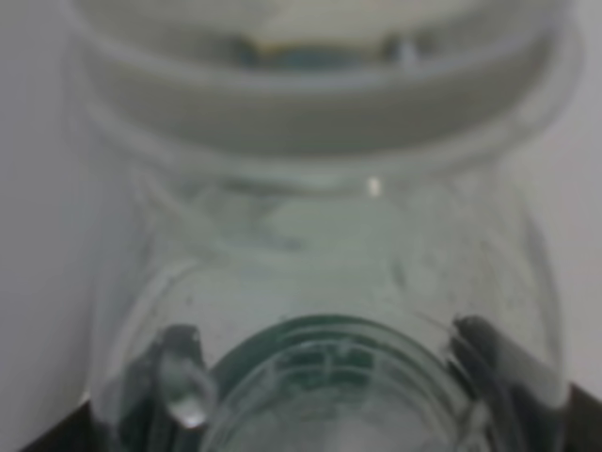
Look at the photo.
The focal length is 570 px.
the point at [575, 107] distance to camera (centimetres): 25.9
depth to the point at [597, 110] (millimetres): 253
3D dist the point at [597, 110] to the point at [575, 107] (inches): 0.4
